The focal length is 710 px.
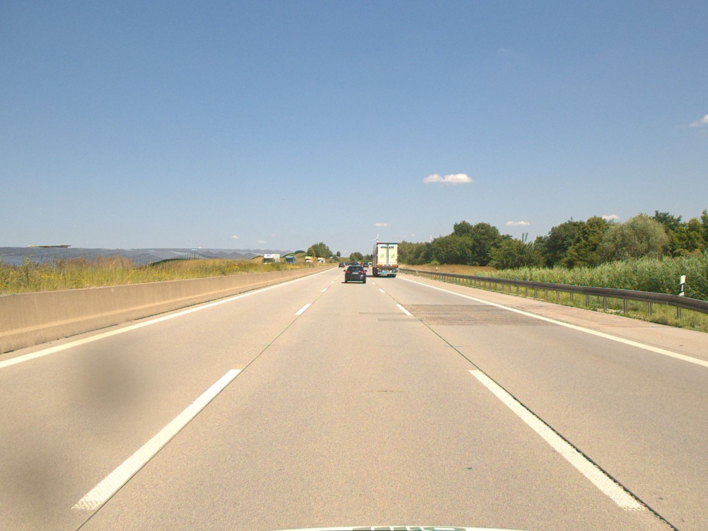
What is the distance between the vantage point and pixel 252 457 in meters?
5.78

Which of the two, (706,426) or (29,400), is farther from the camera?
(29,400)

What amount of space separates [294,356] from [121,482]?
22.7 feet

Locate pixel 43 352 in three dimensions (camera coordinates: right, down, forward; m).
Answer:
(-5.28, 1.41, 12.26)

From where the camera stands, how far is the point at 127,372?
10.2 metres

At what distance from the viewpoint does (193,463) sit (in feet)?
18.1

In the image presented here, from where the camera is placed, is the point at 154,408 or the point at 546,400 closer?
the point at 154,408

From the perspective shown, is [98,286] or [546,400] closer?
[546,400]

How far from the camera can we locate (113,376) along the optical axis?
9.79 m

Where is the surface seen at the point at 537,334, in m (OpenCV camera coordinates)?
(4.21, 1.50, 16.27)

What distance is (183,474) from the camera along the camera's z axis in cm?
529

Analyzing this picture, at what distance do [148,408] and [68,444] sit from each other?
157 cm

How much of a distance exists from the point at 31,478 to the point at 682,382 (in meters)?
8.05

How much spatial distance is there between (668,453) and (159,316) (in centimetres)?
1715

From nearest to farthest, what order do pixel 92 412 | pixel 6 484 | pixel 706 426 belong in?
1. pixel 6 484
2. pixel 706 426
3. pixel 92 412

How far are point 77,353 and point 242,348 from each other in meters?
2.80

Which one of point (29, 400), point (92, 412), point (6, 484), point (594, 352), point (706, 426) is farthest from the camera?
point (594, 352)

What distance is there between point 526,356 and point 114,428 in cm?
756

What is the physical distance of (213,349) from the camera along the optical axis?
508 inches

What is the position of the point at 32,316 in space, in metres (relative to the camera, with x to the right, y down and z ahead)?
(-6.00, 0.90, 13.51)

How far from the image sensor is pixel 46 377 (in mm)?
9742

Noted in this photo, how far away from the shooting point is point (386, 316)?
2116 cm

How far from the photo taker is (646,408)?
7.73 meters
